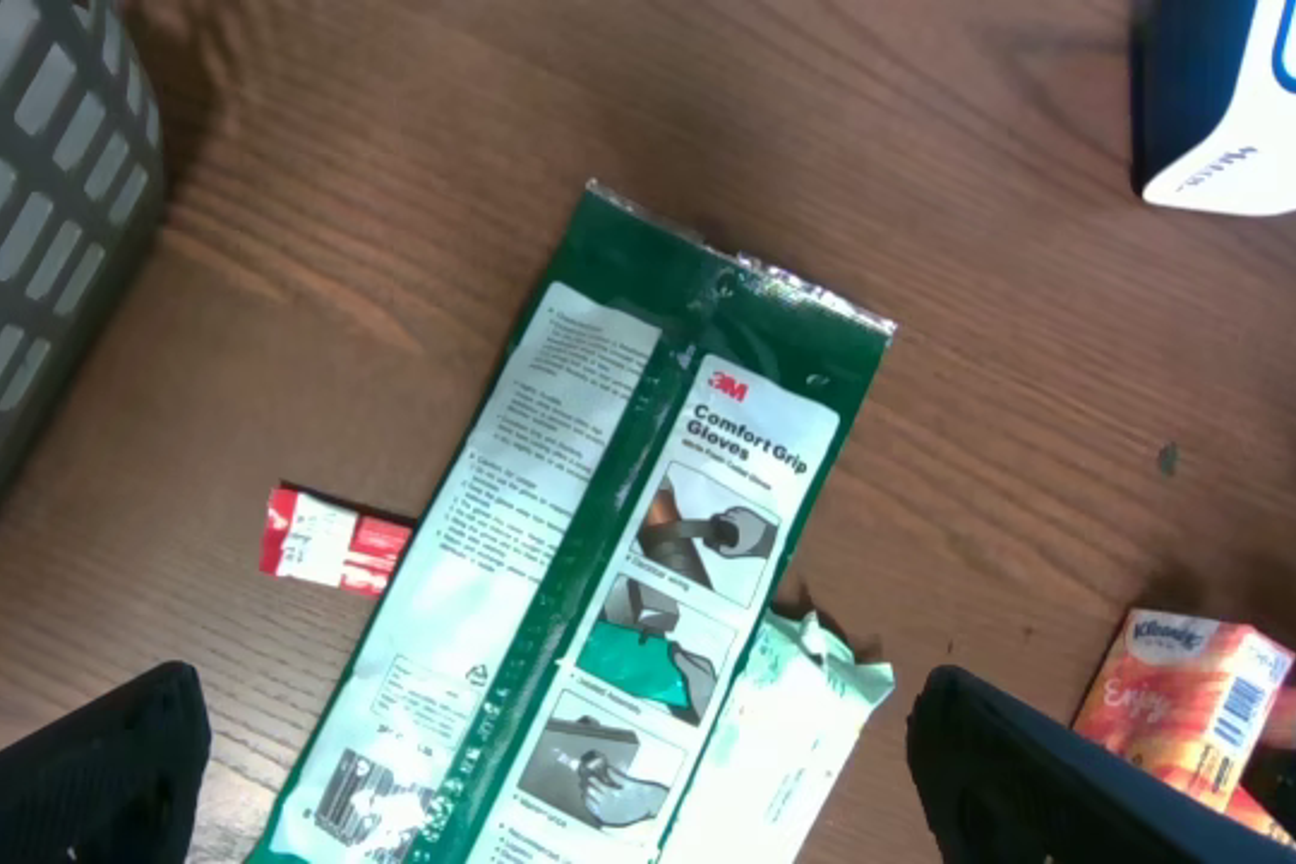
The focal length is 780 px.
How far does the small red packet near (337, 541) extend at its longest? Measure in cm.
approx. 5.3cm
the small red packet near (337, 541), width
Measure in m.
approx. 0.032m
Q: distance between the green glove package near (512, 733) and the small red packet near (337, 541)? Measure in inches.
approx. 3.9in
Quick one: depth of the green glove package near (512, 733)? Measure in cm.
approx. 28.4cm
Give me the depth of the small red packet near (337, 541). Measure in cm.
approx. 30.4cm
